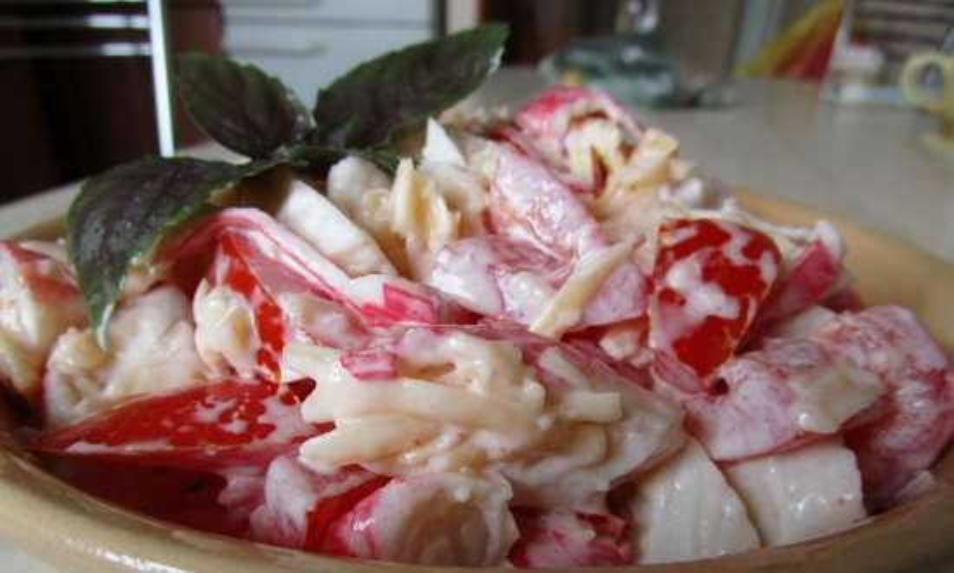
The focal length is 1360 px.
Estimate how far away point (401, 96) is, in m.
0.29
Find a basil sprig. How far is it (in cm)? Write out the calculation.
Position in the image: (267, 143)
Edge pixels: (66, 243), (503, 28)
Apparent size = √((503 − 66)² + (243 − 28)²) = 487 px
Actual size ≈ 9.9 cm
Depth = focal length × actual size / apparent size = 1360 × 9.9 / 487 = 27.6 cm
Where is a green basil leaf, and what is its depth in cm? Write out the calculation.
Position in the image: (136, 219)
Edge pixels: (77, 273), (271, 164)
Apparent size = √((271 − 77)² + (273 − 164)²) = 223 px
Actual size ≈ 3.8 cm
Depth = focal length × actual size / apparent size = 1360 × 3.8 / 223 = 23.2 cm
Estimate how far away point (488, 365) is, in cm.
19.4
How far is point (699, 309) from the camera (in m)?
0.22
